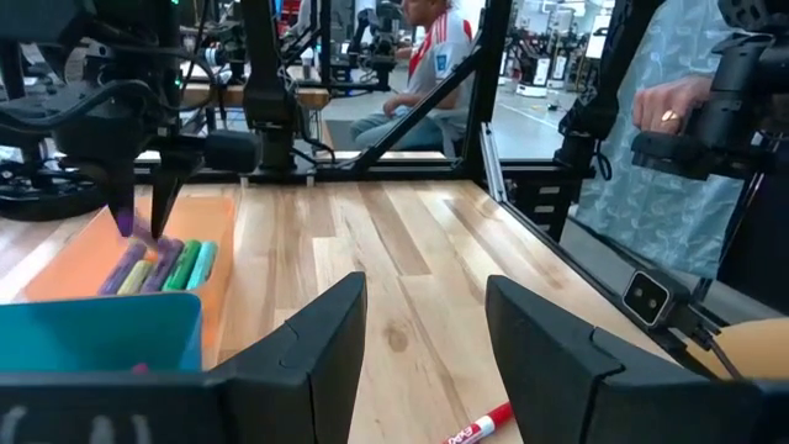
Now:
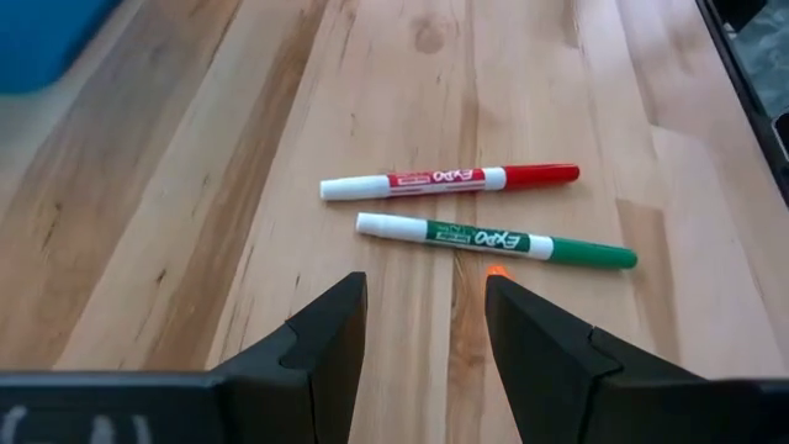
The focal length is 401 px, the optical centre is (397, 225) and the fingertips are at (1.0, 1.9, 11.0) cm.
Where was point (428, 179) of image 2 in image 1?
out of view
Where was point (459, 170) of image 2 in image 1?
[462, 431]
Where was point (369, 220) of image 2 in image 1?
out of view
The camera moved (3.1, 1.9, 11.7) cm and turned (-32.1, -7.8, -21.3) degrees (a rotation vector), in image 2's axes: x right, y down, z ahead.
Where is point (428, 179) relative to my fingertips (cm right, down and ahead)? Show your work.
Same point in image 1: out of view, so can't triangulate
Depth ~ 18.6 cm
Right of the camera = (x - centre x) * depth / focal length = (428 - 397) * 18.6 / 401 = 1.4 cm
Down from the camera = (y - centre y) * depth / focal length = (179 - 225) * 18.6 / 401 = -2.1 cm
Offset = (right, down, depth) - fingertips = (1.4, -2.1, 18.6) - (1.0, 1.9, 11.0) = (0.4, -4.0, 7.6) cm
Is that point where the fingertips would close? no
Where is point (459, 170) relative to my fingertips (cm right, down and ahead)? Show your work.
Same point in image 1: (462, 431)
Lens distortion: small
Corrected for the turn = (462, 431) rotated by (32.1, 7.8, 21.3) degrees = (476, 214)
Parallax in y = 214 - 170 = 44 px
Pixels from centre = 214 - 225 = -11 px
Depth = (focal length * move down - pixels from centre * move ahead) / parallax = (401 * 1.9 - (-11) * 11.7) / 44 = (761.9 - (-128.7)) / 44 = 890.6 / 44 = 20.2 cm
Right of the camera = (x - centre x) * depth / focal length = (459 - 397) * 20.2 / 401 = 3.1 cm
Down from the camera = (y - centre y) * depth / focal length = (170 - 225) * 20.2 / 401 = -2.8 cm
Offset = (right, down, depth) - fingertips = (3.1, -2.8, 20.2) - (1.0, 1.9, 11.0) = (2.1, -4.7, 9.2) cm
Is that point where the fingertips would close? no
